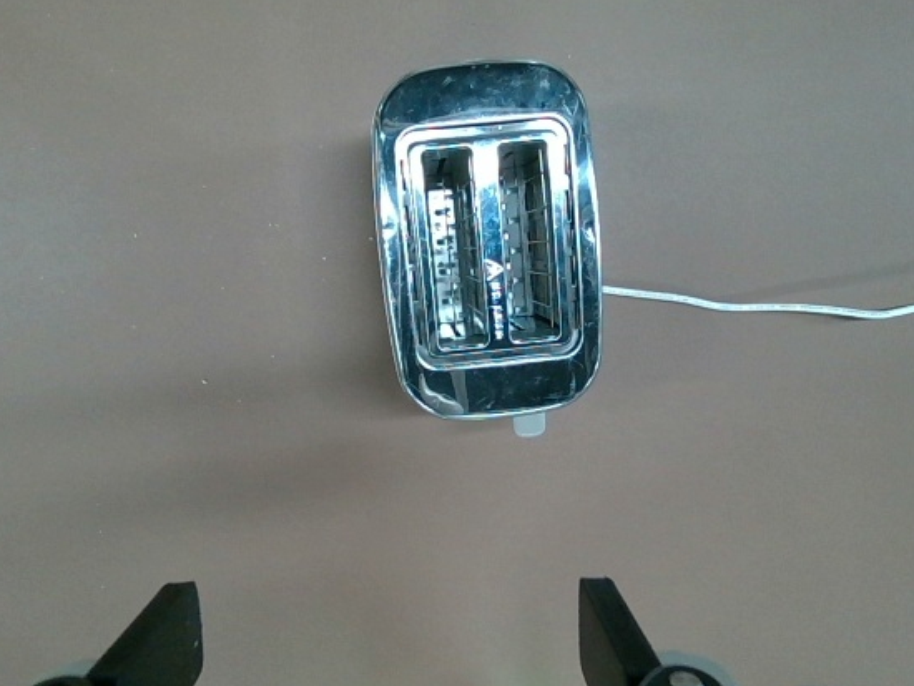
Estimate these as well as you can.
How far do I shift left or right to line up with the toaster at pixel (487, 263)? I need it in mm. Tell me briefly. Probably 52 mm right.
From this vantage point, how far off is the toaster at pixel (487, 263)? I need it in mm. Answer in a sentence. The depth is 450 mm.
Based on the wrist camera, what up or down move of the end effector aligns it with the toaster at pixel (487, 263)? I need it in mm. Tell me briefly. Target offset 92 mm up.
